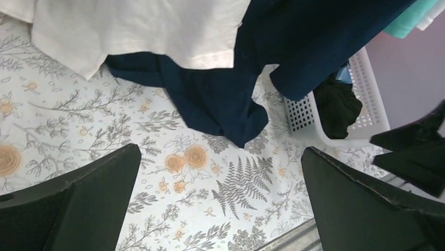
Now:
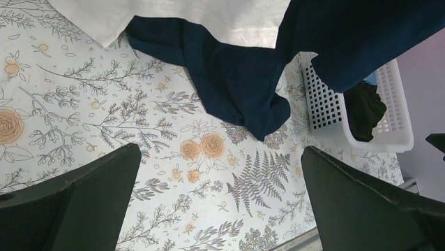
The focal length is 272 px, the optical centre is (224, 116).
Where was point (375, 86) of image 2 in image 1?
[350, 84]
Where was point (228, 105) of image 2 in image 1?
[207, 119]
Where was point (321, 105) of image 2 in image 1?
[297, 109]
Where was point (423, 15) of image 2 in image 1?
[353, 30]
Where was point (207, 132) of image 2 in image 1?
[189, 145]
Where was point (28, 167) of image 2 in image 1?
hidden
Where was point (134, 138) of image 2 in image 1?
hidden
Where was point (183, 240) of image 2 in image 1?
[173, 246]
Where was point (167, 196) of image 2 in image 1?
[155, 207]
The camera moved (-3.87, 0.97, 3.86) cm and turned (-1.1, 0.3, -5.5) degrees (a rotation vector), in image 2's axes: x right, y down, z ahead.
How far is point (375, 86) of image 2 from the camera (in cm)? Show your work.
Match in image 1: (350, 84)
Lens distortion: small
Corrected for the turn = (350, 84) rotated by (1.1, -0.3, 5.5) degrees = (351, 91)
Parallax in x = 351 - 375 = -24 px
Pixels from centre = 351 - 224 = 127 px
Depth = (focal length · move right - pixels from centre · move ahead) / parallax = (272 · (-3.87) - 127 · 3.86) / (-24) = (-1052.64 - 490.22) / (-24) = -1542.86 / (-24) = 64.3 cm
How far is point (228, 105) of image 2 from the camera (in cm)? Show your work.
Match in image 1: (207, 119)
Lens distortion: small
Corrected for the turn = (207, 119) rotated by (1.1, -0.3, 5.5) degrees = (206, 112)
Parallax in x = 206 - 228 = -22 px
Pixels from centre = 206 - 224 = -18 px
Depth = (focal length · move right - pixels from centre · move ahead) / parallax = (272 · (-3.87) - (-18) · 3.86) / (-22) = (-1052.64 - (-69.48)) / (-22) = -983.16 / (-22) = 44.7 cm
